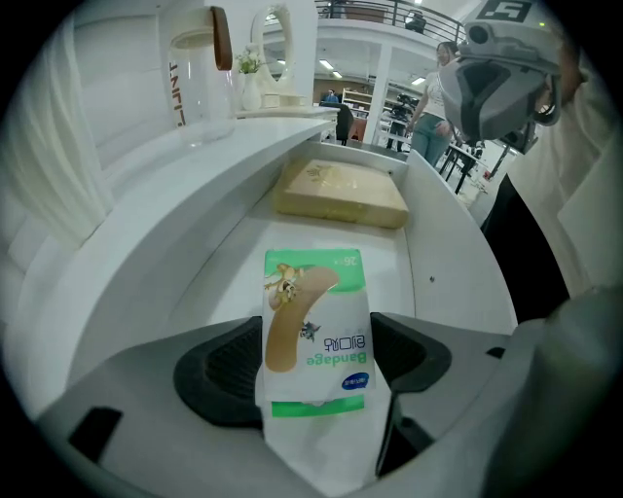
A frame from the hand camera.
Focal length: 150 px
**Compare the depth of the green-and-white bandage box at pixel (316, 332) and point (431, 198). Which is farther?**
point (431, 198)

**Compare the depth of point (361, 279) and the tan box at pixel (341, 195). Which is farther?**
tan box at pixel (341, 195)

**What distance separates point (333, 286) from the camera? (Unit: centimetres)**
9.9

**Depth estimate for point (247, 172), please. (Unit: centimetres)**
9.7

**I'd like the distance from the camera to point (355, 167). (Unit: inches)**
11.5

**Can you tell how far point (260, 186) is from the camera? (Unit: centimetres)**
24.1

